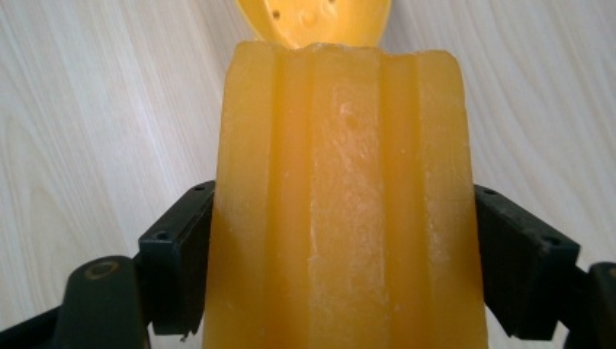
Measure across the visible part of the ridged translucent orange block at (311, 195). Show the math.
Physical span ≈ 6.3 cm
Edge pixels: (215, 195), (472, 195)
Apparent span = 472 − 215 = 257 px
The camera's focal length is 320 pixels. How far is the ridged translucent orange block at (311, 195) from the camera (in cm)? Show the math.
Depth = focal length × physical span / apparent span = 320 × 6.3 / 257 = 7.8 cm
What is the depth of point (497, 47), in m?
0.20
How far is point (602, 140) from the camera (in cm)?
19.9
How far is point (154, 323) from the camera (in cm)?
6.9
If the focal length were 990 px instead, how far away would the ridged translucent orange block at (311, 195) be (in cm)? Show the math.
Depth = focal length × physical span / apparent span = 990 × 6.3 / 257 = 24.3 cm
